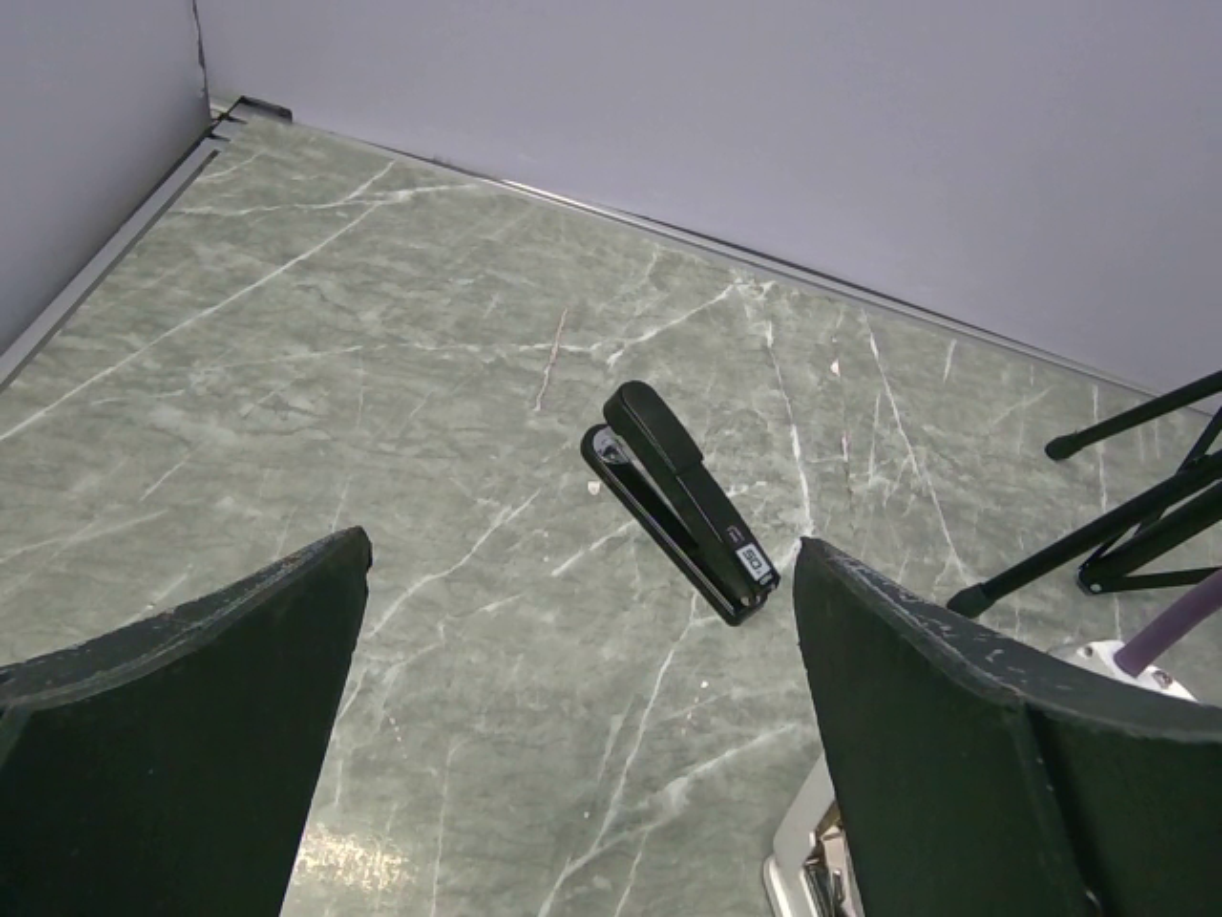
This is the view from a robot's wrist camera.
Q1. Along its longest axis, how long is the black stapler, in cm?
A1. 14.5

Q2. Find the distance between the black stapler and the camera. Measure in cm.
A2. 43.9

